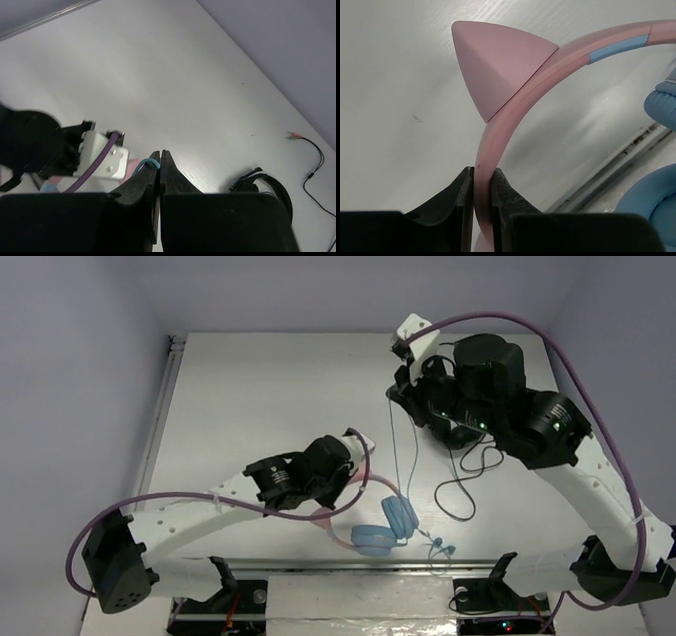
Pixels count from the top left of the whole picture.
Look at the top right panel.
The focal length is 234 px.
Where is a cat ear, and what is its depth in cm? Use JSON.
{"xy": [493, 62], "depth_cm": 11.4}
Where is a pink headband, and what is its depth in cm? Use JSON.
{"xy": [508, 122], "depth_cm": 11.4}
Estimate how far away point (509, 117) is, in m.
0.114
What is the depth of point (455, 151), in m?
0.274
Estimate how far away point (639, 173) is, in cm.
27.5
